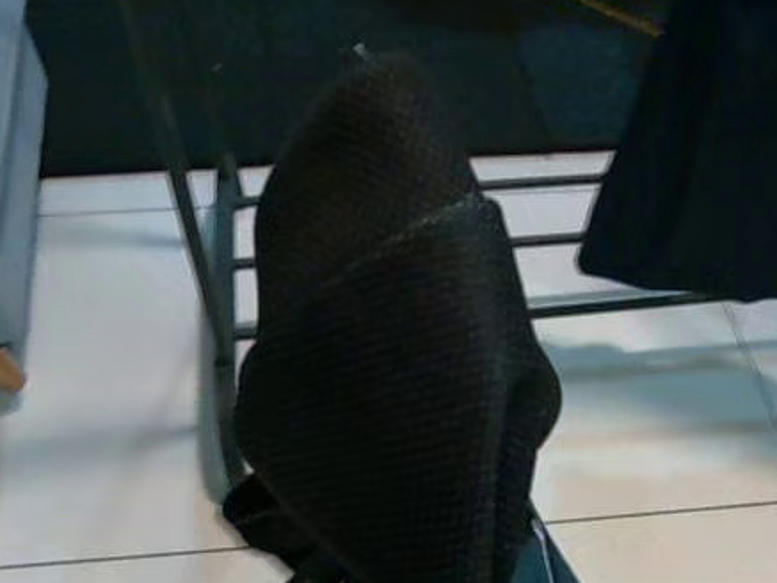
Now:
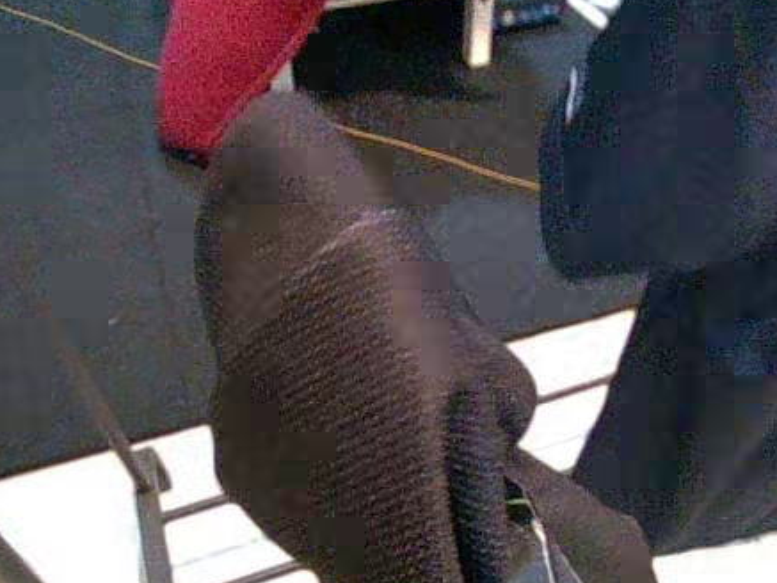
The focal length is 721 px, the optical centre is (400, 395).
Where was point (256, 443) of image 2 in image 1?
on the gripper
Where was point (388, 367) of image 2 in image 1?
moved
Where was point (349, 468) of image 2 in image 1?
on the gripper
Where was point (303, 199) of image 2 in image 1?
on the gripper
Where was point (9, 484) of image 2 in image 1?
[113, 173]
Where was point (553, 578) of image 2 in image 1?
on the gripper
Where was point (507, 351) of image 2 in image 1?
on the gripper
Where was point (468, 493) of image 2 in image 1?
on the gripper
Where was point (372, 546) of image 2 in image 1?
on the gripper
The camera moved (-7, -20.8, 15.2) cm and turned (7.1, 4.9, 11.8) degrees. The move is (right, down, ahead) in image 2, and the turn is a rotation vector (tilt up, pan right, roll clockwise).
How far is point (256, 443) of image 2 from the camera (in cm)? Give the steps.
Match in image 1: it moves with the camera, so can't triangulate
Depth ≈ 7.6 cm
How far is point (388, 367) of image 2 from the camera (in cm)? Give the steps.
Match in image 1: it moved, so can't triangulate
Depth ≈ 6.7 cm
